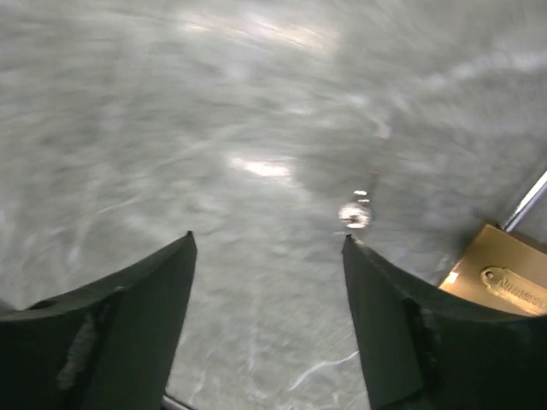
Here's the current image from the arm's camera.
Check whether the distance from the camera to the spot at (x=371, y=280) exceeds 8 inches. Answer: No
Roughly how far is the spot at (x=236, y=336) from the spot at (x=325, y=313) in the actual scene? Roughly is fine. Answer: Measured in 3D, the distance from the spot at (x=236, y=336) to the spot at (x=325, y=313) is 3 inches.
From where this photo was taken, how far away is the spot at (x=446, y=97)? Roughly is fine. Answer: Seen from the camera, the spot at (x=446, y=97) lies at a depth of 6 inches.
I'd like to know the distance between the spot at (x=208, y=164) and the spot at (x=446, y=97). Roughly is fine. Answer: Taking depth into account, the spot at (x=208, y=164) and the spot at (x=446, y=97) are 5 inches apart.
